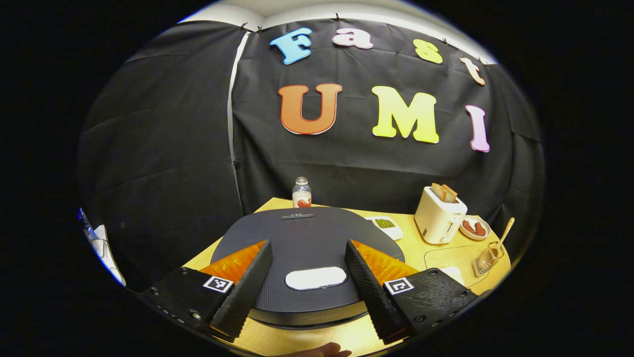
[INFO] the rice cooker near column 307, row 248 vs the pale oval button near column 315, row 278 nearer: The pale oval button.
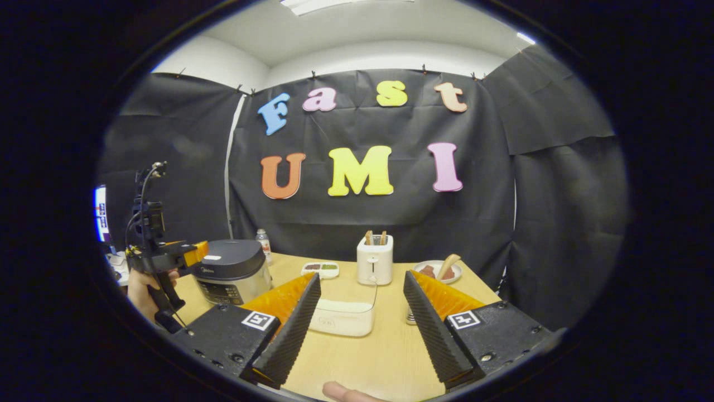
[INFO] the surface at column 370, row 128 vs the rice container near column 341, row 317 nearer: The rice container near column 341, row 317.
